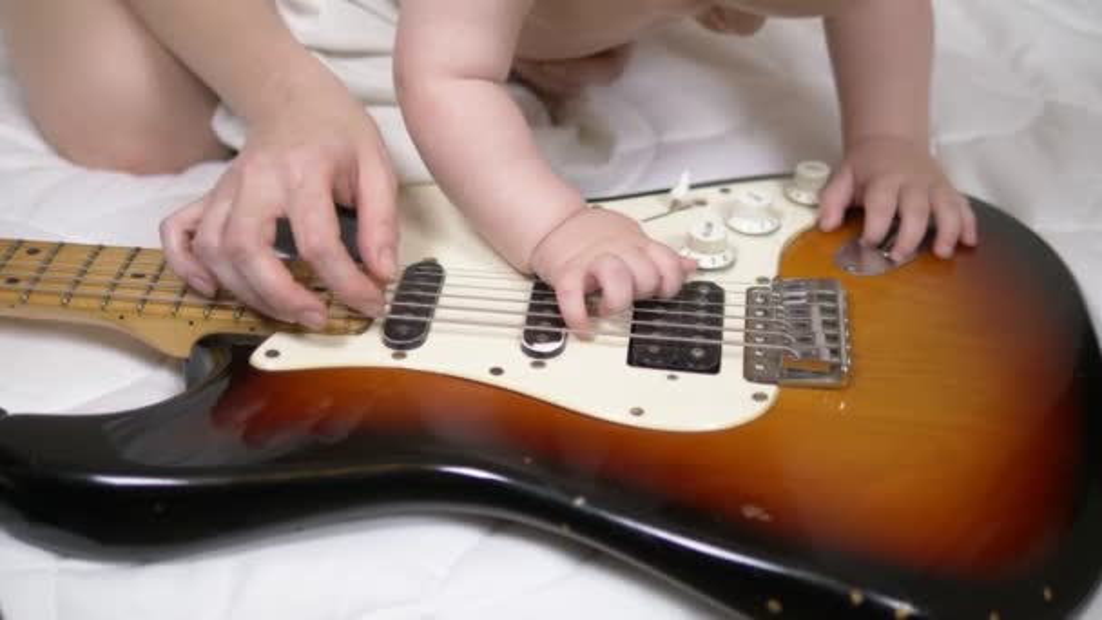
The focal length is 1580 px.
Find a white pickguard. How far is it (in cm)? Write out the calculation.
Pixel: (579, 359)
Opposite edges: (258, 348), (742, 321)
Apparent size = √((742 − 258)² + (348 − 321)²) = 485 px
Real size ≈ 19.9 cm
Depth = focal length × real size ÷ apparent size = 1580 × 19.9 ÷ 485 = 64.8 cm
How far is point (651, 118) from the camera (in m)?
0.876
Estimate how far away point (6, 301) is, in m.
0.679
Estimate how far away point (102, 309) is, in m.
0.671
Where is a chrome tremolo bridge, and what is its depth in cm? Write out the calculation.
Pixel: (798, 334)
Opposite edges: (782, 280), (812, 387)
Apparent size = √((812 − 782)² + (387 − 280)²) = 111 px
Real size ≈ 4.6 cm
Depth = focal length × real size ÷ apparent size = 1580 × 4.6 ÷ 111 = 65.5 cm
